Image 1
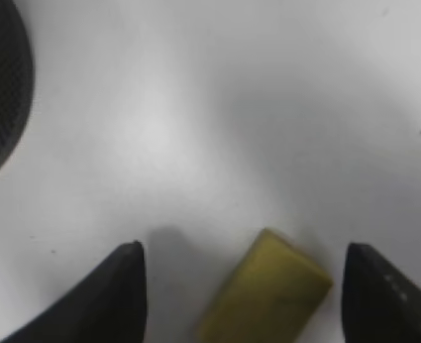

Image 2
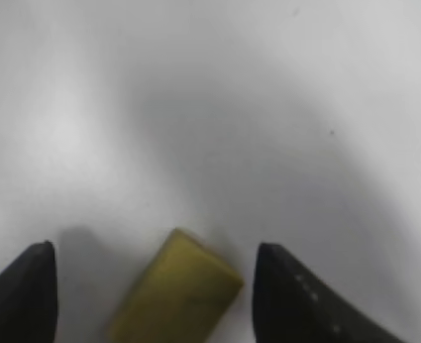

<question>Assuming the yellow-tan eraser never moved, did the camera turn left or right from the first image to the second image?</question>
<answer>right</answer>
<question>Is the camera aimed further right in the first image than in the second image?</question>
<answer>no</answer>
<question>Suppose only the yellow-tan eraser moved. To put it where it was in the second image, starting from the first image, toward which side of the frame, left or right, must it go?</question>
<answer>left</answer>
